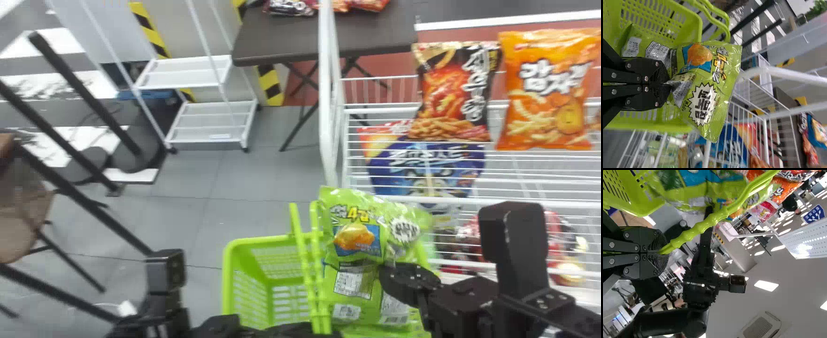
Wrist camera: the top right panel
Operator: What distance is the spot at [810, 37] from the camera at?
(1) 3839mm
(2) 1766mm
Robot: 2
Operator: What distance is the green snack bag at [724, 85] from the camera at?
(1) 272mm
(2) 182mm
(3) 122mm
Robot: 2
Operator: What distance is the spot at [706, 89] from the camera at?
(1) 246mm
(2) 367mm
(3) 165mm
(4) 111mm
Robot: 3
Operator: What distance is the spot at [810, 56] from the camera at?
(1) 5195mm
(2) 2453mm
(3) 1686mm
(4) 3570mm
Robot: 3
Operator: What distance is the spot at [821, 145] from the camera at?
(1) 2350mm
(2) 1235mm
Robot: 2
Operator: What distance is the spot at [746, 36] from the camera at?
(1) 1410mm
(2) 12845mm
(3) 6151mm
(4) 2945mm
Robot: 4
